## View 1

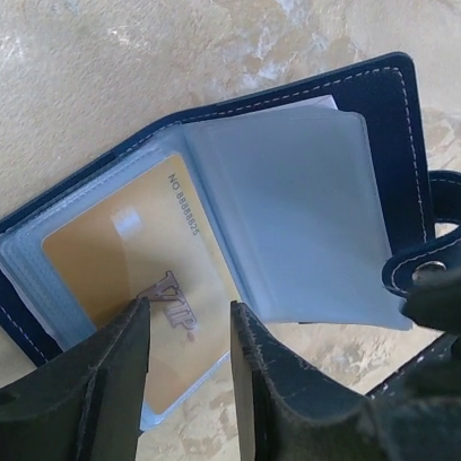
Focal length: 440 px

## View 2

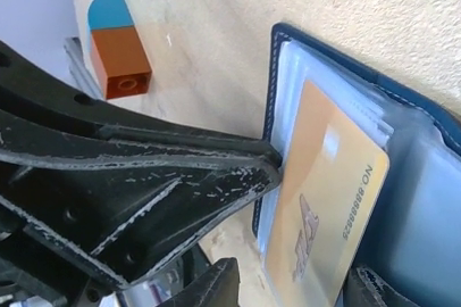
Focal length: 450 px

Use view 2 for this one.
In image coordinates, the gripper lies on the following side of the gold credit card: left.
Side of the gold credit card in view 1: left.
